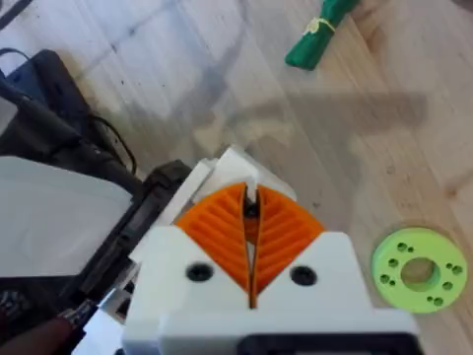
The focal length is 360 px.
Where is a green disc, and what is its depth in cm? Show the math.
Position in the image: (415, 243)
Opposite edges: (386, 238), (451, 303)
Size in the image = √((451 - 386)² + (303 - 238)²) = 92 px
True size ≈ 9.1 cm
Distance from the camera = focal length · true size / size in the image = 360 · 9.1 / 92 = 35.6 cm
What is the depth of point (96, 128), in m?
0.390
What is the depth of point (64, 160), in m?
0.206
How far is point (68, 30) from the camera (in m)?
0.398
